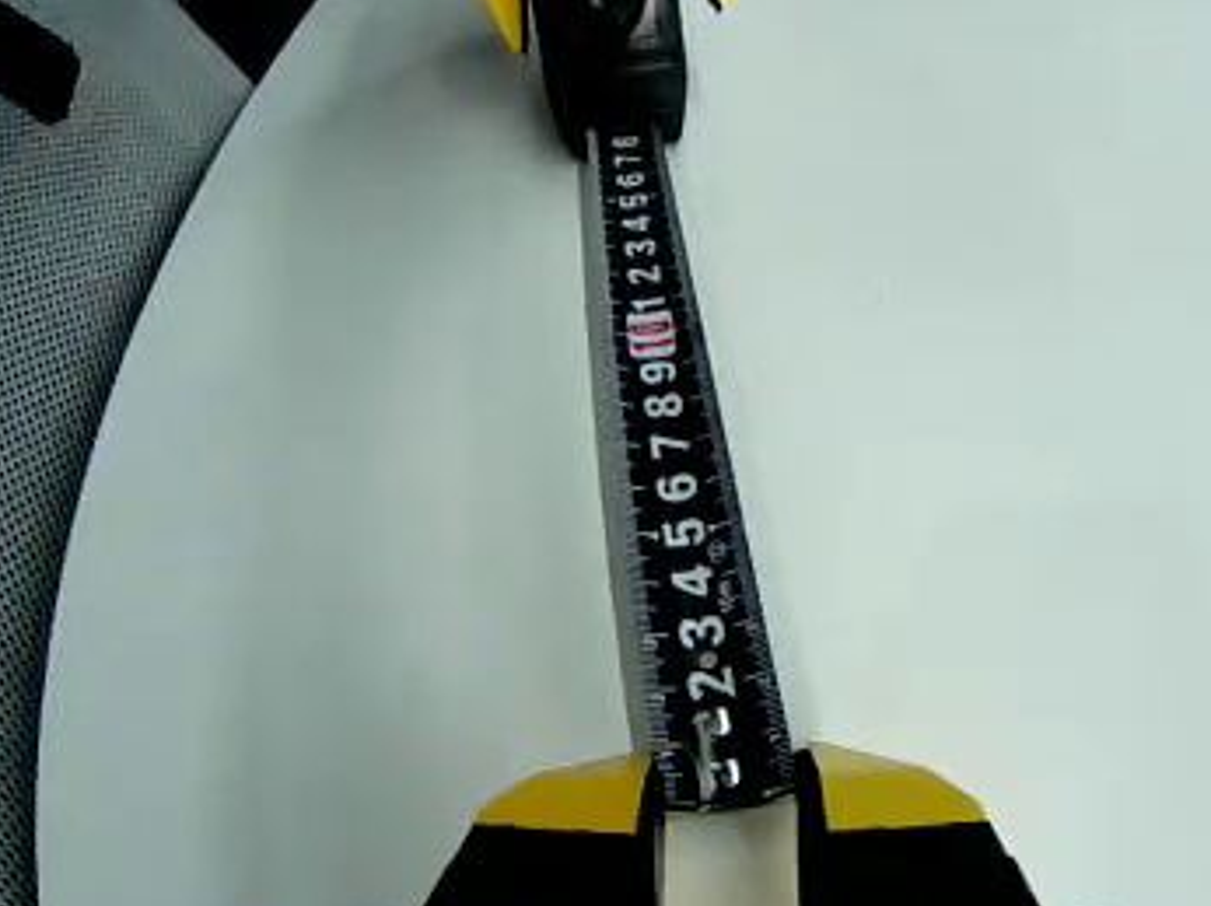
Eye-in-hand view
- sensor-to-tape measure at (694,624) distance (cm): 12.8
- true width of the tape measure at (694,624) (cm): 2.5
